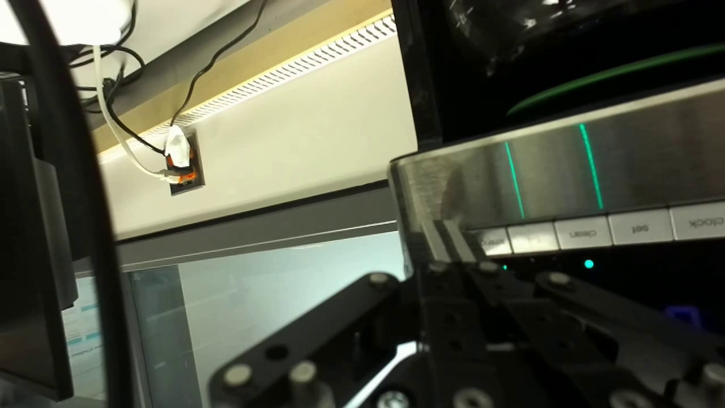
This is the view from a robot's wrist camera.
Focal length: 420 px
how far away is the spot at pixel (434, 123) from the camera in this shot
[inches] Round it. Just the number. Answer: 9
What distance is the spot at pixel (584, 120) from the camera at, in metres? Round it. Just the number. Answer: 0.14
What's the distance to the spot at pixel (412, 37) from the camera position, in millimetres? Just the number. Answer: 232
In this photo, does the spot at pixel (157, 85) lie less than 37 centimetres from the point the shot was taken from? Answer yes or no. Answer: no
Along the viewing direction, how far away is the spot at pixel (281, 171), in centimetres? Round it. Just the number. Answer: 76
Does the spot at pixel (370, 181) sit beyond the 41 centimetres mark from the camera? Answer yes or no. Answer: yes
